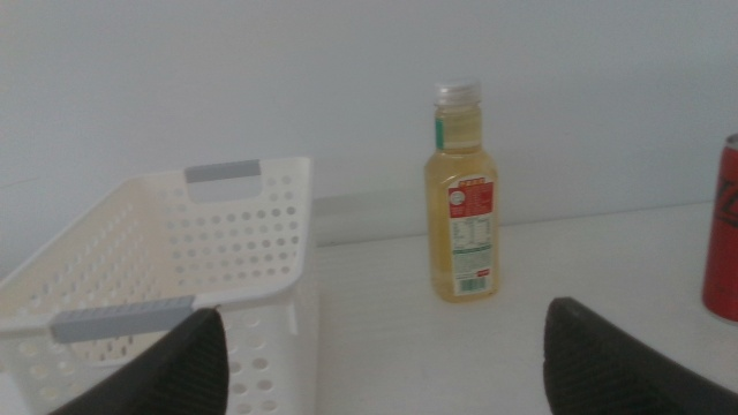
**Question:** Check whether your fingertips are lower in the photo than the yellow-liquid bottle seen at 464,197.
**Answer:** Yes.

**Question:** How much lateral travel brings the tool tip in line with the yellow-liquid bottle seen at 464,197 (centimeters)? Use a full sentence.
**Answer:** The sideways correction needed to align the end effector with the yellow-liquid bottle seen at 464,197 is 7.8 centimeters right.

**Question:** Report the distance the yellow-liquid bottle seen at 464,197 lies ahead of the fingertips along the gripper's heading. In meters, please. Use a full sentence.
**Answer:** The yellow-liquid bottle seen at 464,197 lies ahead of the gripper tips, along the gripper axis, by 0.316 meters.

